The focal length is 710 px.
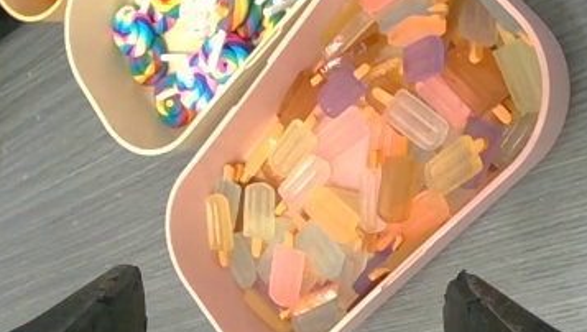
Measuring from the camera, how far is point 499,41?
256mm

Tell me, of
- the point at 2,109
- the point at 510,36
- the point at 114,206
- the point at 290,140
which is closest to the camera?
the point at 510,36

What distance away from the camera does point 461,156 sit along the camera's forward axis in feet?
0.887

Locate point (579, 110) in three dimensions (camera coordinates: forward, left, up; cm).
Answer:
(26.8, -10.9, 2.1)

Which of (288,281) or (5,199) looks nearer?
(288,281)

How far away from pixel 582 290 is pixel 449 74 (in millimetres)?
99

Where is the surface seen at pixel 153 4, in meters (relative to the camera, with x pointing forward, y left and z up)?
(0.355, 0.068, 0.079)

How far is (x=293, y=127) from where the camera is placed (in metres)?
0.325

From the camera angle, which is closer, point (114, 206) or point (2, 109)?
point (114, 206)

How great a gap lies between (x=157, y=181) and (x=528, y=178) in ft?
0.669

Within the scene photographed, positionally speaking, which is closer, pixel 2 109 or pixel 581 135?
pixel 581 135

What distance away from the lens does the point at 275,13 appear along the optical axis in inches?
11.82

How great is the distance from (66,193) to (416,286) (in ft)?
0.770

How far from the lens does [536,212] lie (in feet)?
0.921

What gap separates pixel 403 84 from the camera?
28.3 centimetres

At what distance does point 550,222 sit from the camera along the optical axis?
0.278 meters

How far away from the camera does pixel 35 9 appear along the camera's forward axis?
15.33 inches

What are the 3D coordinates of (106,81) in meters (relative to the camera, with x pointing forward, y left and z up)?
(0.368, 0.095, 0.043)

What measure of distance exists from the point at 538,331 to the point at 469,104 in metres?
0.169

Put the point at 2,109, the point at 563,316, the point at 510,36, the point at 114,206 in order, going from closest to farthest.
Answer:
the point at 510,36 → the point at 563,316 → the point at 114,206 → the point at 2,109

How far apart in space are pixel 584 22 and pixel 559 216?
7.4 centimetres

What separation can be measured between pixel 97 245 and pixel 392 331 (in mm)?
197

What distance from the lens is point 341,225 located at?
31.0 cm
